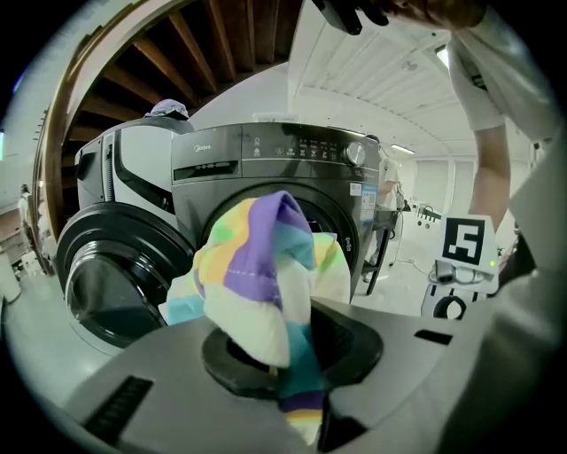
<question>What's the z-distance of the spot at (x=361, y=293) from the camera?</question>
<answer>120.5 centimetres</answer>
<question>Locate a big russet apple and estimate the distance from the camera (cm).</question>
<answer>I don't see any big russet apple in this image.</answer>
<question>If I'm looking through this camera, how far away is the spot at (x=333, y=193)?</question>
<answer>33.1 centimetres</answer>
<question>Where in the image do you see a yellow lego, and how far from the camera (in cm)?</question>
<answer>I'd need a view that shows the yellow lego, and this one doesn't.</answer>
